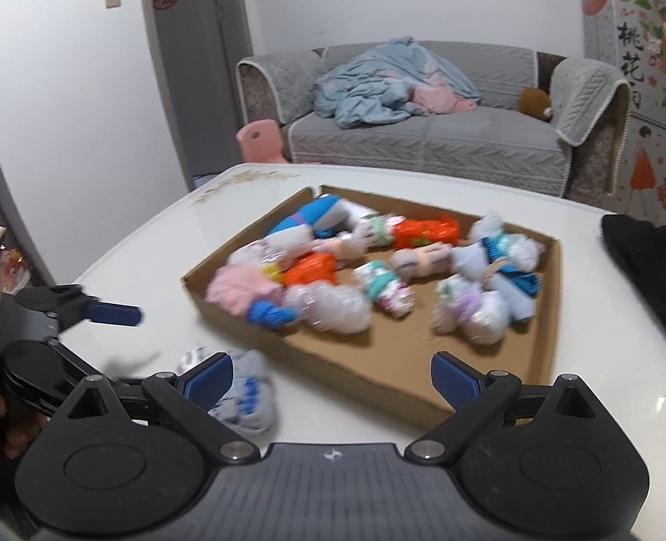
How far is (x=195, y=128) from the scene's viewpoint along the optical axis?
2.009 m

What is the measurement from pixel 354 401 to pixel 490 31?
71.31 inches

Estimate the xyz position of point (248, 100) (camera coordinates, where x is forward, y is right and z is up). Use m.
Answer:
(1.295, -0.384, 0.778)

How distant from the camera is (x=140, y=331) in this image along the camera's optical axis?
0.312 m

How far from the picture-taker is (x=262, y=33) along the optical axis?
1.662m

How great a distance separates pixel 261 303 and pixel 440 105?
1324 mm

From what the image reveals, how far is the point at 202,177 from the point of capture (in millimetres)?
2231

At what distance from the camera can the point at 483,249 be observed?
27.0 centimetres

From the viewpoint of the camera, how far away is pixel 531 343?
235mm

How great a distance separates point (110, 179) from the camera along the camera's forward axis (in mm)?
1122

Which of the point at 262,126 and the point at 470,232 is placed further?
the point at 262,126

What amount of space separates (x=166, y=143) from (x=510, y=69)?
1.725 meters

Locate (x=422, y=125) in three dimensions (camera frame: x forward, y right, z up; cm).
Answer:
(113.6, 34.8, 56.5)

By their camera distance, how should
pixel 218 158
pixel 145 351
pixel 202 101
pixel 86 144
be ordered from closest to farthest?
pixel 145 351 < pixel 86 144 < pixel 202 101 < pixel 218 158

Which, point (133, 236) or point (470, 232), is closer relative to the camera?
point (470, 232)

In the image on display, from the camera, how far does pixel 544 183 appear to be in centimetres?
96.2

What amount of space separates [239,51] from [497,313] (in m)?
2.206

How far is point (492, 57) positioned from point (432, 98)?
470mm

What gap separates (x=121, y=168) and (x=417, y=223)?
137.3 cm

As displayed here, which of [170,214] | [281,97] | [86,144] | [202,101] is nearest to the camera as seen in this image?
[170,214]

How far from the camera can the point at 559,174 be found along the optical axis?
3.010 ft

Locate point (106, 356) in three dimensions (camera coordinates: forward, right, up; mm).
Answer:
(286, -253, -94)

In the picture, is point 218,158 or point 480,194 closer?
point 480,194
